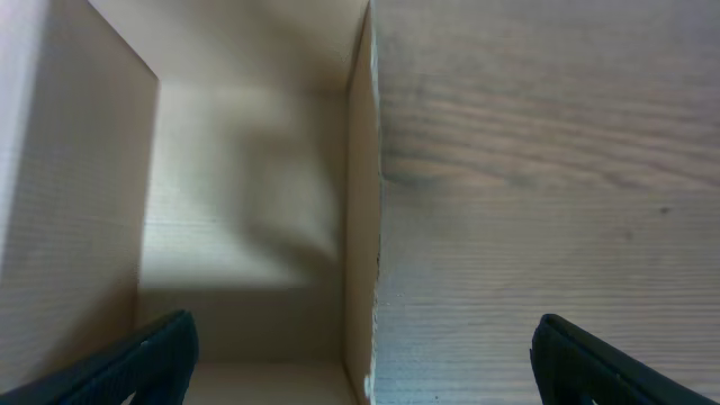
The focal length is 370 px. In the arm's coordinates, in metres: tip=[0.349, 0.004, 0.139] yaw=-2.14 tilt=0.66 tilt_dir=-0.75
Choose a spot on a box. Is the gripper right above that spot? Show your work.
Box: at (191, 180)
Going straight down, the gripper lands at: (329, 298)
Offset right in the image ≈ -0.092 m
Offset up in the image ≈ 0.075 m
Image right, in the arm's axes = (cos(yaw), sin(yaw)) = (cos(-2.14), sin(-2.14)) = (-0.539, -0.842)
Image up, in the arm's axes = (-sin(yaw), cos(yaw)) = (0.842, -0.539)
Move = offset right × image right + offset up × image up = -0.092 × (-0.539, -0.842) + 0.075 × (0.842, -0.539) = (0.113, 0.037) m
Target = tip + move = (0.349, 0.004) + (0.113, 0.037) = (0.462, 0.041) m
Distance to move = √(0.113² + 0.037²) = 0.119 m
Lined up (within 0.02 m)? 0.119 ≥ 0.02, so no
